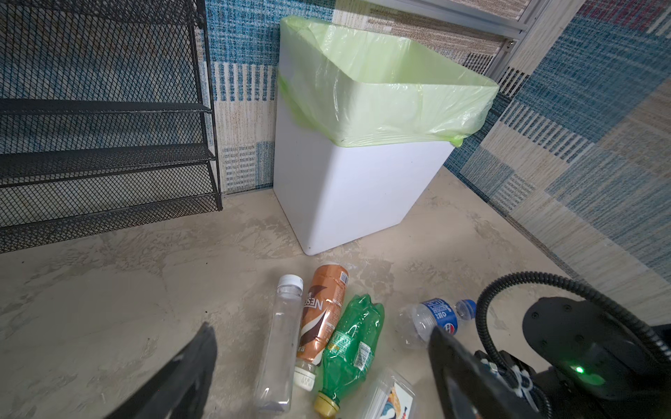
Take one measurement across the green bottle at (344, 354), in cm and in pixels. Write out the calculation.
Real size ≈ 6.3 cm
Edges: (326, 347), (370, 365)
Size in pixels = sqrt((370 - 326)^2 + (365 - 347)^2) = 48 px
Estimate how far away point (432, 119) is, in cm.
32.6
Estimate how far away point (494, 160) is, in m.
0.743
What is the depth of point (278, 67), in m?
0.387
